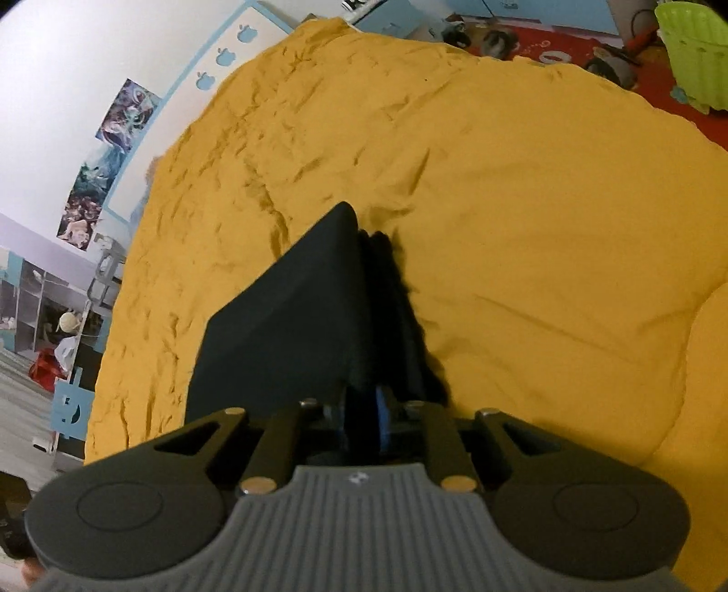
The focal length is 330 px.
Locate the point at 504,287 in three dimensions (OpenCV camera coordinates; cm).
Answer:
(6.8, -1.0, 15.1)

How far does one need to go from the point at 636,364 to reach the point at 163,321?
2.605 ft

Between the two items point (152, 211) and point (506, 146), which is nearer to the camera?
point (506, 146)

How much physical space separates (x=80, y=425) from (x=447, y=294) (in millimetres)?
2409

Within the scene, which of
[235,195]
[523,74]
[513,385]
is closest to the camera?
[513,385]

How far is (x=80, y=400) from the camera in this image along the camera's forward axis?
1.601 meters

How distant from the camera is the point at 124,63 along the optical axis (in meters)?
1.164

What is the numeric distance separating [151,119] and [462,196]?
2035 millimetres

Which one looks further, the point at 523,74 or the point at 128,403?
the point at 128,403

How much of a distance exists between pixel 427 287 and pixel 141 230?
1.545m

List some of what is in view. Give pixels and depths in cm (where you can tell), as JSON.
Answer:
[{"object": "pants", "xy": [291, 319]}, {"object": "green basket", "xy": [692, 50]}, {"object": "bedspread", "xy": [523, 228], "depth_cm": 15.7}, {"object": "pillow bulge", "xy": [710, 364]}]

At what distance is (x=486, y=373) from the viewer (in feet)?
0.462

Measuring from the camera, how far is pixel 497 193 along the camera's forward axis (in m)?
0.181

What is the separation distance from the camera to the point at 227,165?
870 mm

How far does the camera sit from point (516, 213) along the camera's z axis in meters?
0.165

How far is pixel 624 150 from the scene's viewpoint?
0.134 meters

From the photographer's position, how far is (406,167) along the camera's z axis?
0.835 ft

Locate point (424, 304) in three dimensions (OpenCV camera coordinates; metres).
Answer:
(0.034, -0.003, 0.184)
